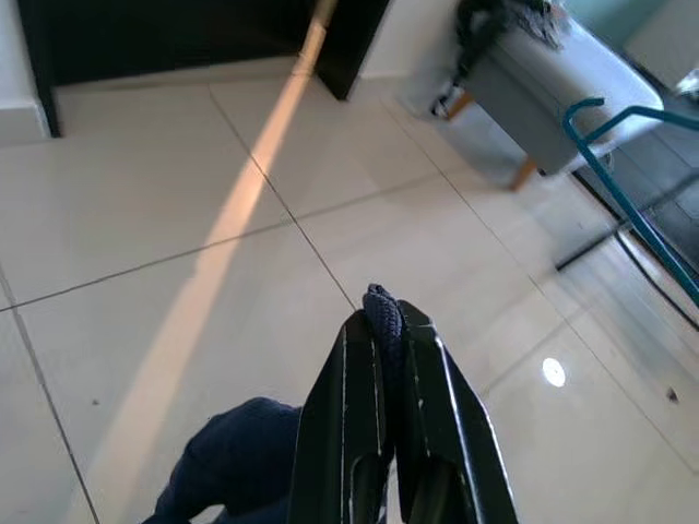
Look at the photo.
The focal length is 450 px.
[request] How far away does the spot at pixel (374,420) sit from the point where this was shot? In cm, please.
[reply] approx. 7.0 cm
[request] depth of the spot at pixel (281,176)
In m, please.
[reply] approx. 1.077 m
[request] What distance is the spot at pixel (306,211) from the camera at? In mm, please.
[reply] approx. 1054 mm
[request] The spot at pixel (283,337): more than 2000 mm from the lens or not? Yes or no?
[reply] no
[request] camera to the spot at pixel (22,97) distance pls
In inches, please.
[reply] approx. 31.0 in
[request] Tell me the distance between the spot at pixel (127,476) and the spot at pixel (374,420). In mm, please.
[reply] approx. 731 mm
